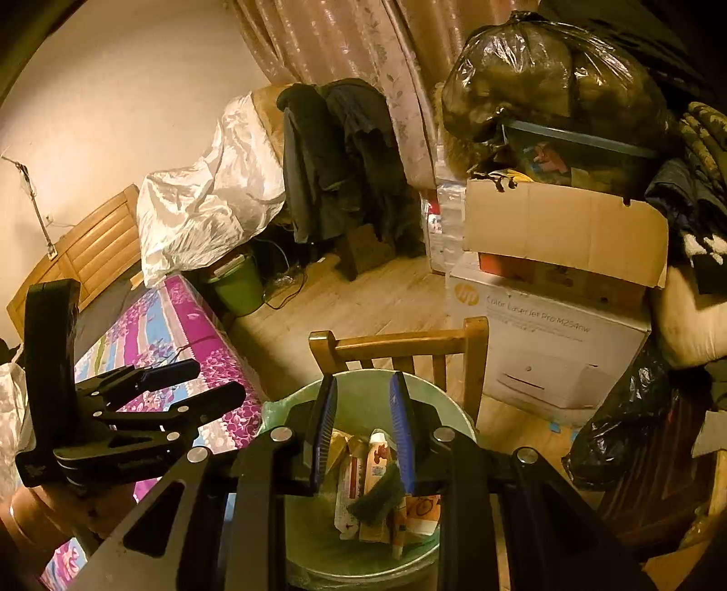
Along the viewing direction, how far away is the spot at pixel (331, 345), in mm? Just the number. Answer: 398
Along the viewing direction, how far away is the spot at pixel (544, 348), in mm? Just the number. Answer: 543
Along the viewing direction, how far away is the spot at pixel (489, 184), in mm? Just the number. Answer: 417
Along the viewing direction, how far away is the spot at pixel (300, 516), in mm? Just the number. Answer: 264
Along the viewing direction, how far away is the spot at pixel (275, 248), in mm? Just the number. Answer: 1532
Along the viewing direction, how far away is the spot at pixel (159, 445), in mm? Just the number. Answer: 93
